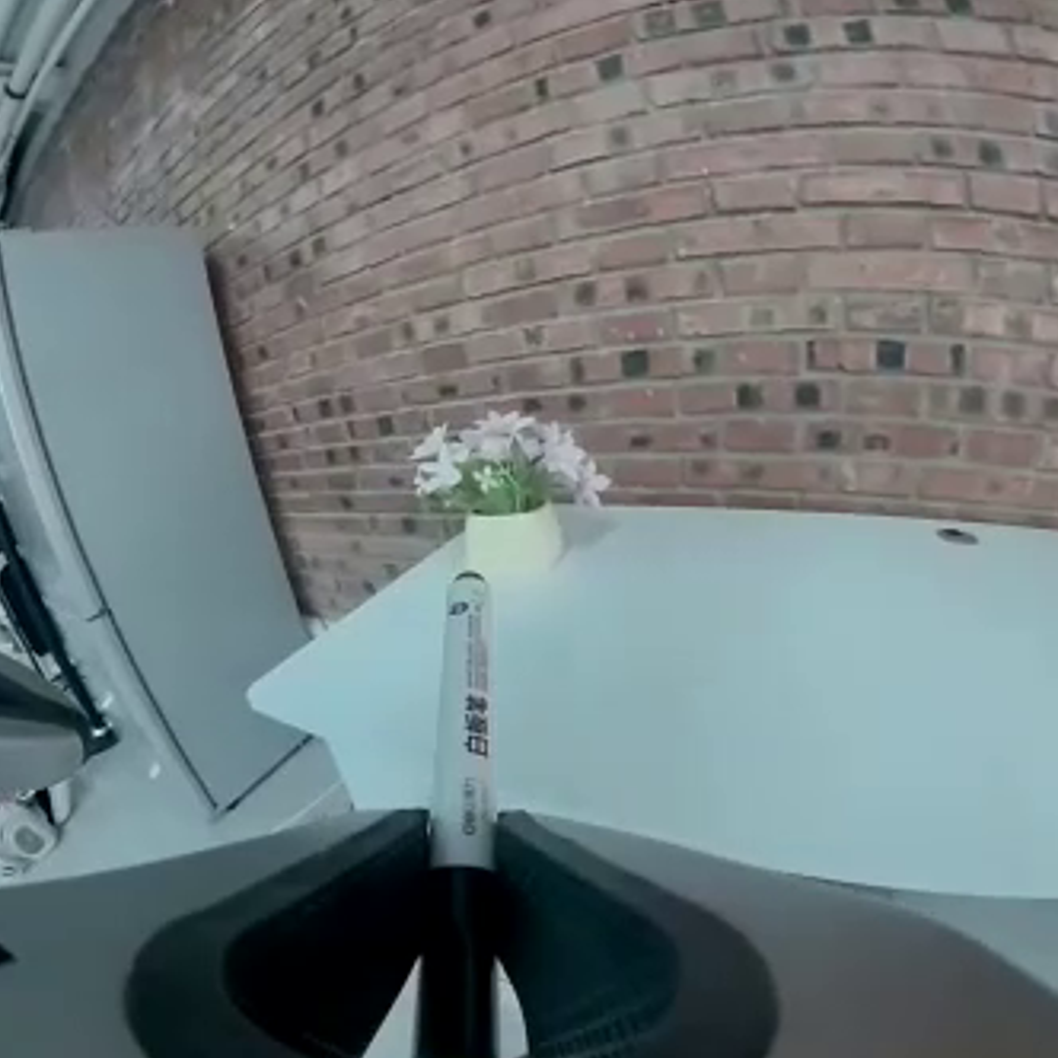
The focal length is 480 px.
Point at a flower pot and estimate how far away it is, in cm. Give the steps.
Location: (505, 546)
Endpoints: (467, 548), (562, 536)
Size in pixels = √((562 - 467)² + (548 - 536)²) = 96 px
True size ≈ 12.4 cm
Distance = focal length × true size / size in pixels = 480 × 12.4 / 96 = 62.0 cm
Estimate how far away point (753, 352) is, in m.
0.622
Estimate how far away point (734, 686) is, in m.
0.361
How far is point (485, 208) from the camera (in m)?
0.723
